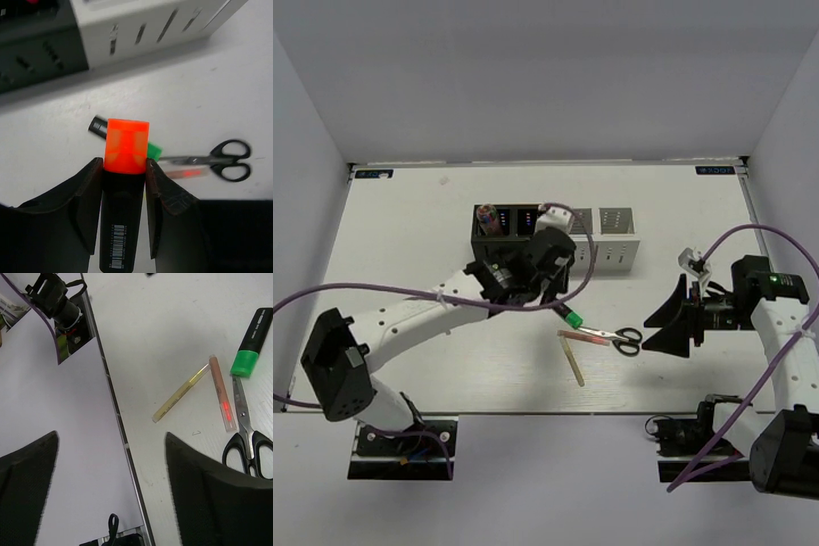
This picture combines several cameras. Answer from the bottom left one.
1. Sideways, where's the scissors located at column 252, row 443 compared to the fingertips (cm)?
Right by 16.8 centimeters
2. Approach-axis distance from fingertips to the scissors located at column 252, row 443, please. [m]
0.060 meters
